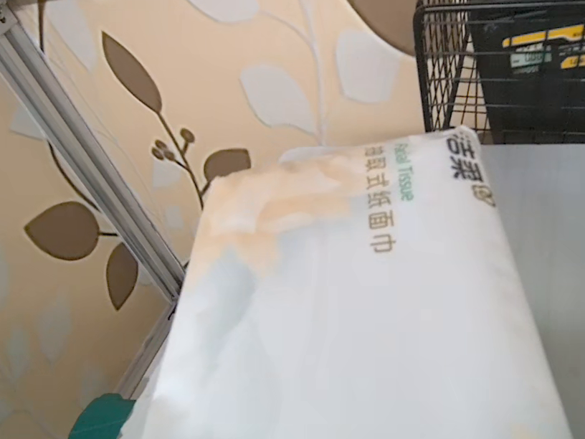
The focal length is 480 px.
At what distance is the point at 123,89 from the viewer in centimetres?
55.6

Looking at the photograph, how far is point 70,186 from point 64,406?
26.7cm

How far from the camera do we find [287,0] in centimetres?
41.6

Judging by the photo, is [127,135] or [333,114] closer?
[333,114]

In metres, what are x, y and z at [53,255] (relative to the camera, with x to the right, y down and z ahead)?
(-0.289, 0.045, 0.617)

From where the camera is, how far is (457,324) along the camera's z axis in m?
0.091

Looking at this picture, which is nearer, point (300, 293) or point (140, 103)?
point (300, 293)

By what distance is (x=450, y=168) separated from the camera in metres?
0.121

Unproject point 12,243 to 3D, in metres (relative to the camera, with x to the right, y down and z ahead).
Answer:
(-0.311, 0.029, 0.573)

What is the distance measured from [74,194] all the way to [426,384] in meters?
0.634

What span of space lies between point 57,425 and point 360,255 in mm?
657

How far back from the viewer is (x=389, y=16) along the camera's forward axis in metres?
0.391

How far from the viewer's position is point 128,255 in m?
0.722

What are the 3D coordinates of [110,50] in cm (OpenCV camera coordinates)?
(-18.0, -15.5, 52.7)

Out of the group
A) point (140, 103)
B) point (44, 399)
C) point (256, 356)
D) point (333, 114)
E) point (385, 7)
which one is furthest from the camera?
point (44, 399)

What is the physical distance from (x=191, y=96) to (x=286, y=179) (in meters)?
0.417

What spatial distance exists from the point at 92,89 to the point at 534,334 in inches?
22.54

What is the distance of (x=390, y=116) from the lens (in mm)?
448

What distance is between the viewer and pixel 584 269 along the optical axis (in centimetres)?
15.7

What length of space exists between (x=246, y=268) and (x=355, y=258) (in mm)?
27

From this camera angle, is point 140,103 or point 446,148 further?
point 140,103

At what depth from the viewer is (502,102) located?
223mm

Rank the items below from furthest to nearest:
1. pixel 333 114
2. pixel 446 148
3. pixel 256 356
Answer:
1. pixel 333 114
2. pixel 446 148
3. pixel 256 356
